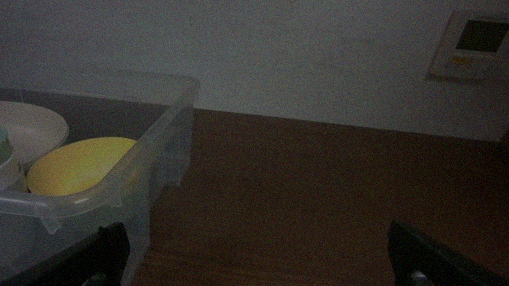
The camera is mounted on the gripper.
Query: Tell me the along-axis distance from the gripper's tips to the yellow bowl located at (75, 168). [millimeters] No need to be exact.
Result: about 201 mm
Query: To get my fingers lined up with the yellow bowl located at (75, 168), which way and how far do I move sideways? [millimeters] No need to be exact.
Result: 220 mm left
